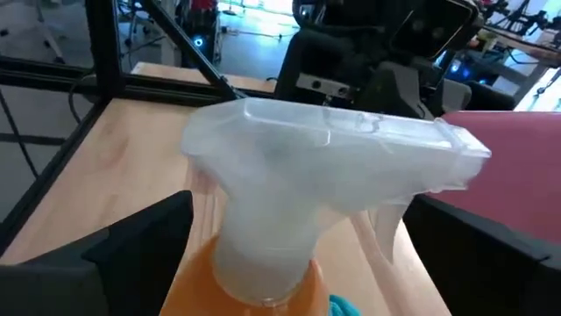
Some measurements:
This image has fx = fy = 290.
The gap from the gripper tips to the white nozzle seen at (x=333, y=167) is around 44 mm.
